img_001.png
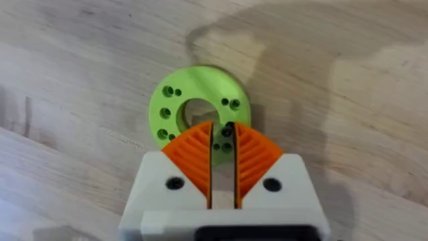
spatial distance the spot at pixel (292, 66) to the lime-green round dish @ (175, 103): 10 cm
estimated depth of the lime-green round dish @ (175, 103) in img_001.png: 21 cm
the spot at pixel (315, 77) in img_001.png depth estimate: 20 cm
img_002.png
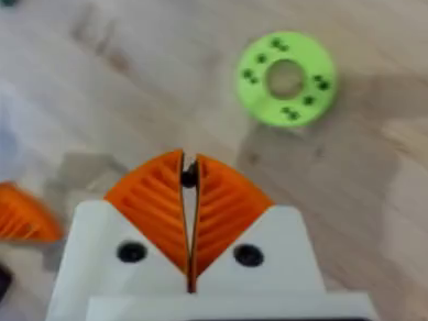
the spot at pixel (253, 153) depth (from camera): 41 cm
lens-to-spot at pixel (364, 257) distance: 41 cm
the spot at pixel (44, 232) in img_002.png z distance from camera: 28 cm
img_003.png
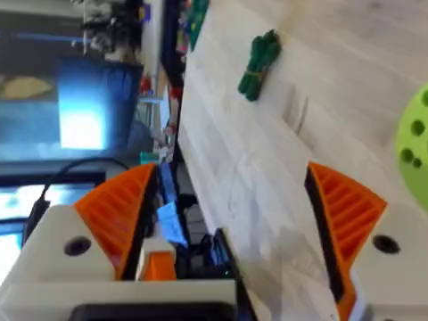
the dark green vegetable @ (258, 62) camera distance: 42 cm
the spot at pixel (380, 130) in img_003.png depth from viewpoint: 26 cm
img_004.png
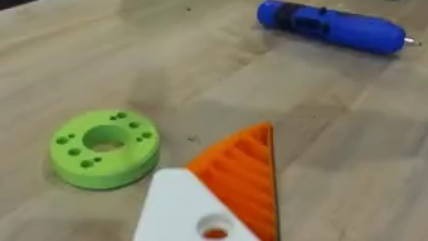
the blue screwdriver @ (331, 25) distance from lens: 60 cm
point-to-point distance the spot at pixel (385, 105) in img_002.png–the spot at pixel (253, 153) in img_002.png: 13 cm
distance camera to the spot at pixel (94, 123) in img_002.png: 43 cm
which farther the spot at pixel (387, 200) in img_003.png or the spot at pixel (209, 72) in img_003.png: the spot at pixel (209, 72) in img_003.png
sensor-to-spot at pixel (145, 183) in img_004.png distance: 39 cm
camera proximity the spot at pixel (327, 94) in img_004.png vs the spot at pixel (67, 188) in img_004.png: the spot at pixel (67, 188) in img_004.png
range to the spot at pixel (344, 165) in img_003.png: 30 cm
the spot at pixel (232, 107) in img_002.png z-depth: 40 cm
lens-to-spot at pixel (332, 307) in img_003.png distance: 32 cm
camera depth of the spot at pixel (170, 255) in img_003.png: 33 cm
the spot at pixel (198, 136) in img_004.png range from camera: 44 cm
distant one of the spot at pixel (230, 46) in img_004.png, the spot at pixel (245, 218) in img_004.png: the spot at pixel (230, 46) in img_004.png
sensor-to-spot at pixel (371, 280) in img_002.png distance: 41 cm
